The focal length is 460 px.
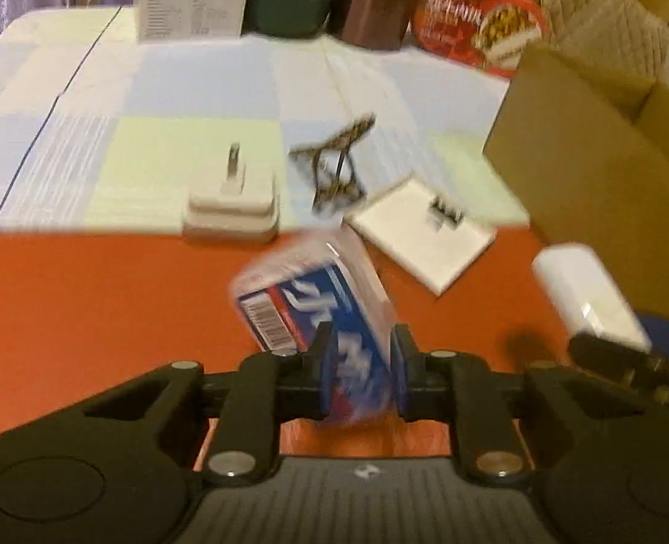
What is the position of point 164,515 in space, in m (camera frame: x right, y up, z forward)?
(-0.023, -0.033, 0.052)

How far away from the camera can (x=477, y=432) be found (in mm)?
71

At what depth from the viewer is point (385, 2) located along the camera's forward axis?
52.1cm

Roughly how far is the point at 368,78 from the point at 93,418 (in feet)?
1.660

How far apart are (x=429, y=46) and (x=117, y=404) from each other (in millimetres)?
646

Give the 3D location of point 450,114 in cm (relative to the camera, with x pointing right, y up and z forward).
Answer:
(13.1, 17.7, 48.3)

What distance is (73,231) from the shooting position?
10.71 inches

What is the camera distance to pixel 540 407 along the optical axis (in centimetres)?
8.3

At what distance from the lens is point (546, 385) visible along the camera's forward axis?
0.279ft

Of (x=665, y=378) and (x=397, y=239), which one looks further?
(x=397, y=239)

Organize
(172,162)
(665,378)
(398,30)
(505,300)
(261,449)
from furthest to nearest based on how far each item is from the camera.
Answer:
1. (398,30)
2. (172,162)
3. (505,300)
4. (665,378)
5. (261,449)

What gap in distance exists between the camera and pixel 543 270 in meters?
0.209

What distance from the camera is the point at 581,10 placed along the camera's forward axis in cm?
62.6

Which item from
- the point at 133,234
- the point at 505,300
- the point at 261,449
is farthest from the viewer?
the point at 505,300

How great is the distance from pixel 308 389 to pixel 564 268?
0.158 metres

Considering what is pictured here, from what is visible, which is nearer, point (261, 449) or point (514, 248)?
point (261, 449)

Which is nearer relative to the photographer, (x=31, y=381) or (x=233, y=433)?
(x=233, y=433)

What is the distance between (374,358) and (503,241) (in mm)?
246

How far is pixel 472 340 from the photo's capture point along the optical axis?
0.924ft

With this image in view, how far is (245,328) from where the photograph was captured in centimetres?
25.7

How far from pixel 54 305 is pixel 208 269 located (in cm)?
10.1

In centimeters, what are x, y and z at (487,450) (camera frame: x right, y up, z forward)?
(2.3, -2.9, 6.5)

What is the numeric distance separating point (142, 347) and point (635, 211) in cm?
32.0
